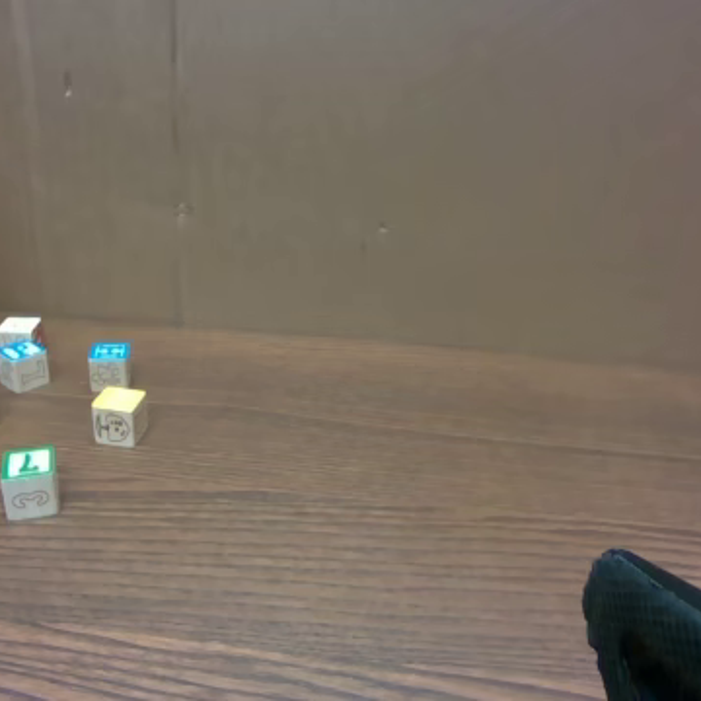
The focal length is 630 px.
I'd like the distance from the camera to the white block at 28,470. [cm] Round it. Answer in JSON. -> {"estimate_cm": 37}
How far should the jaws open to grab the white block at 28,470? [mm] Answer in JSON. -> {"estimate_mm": 32}
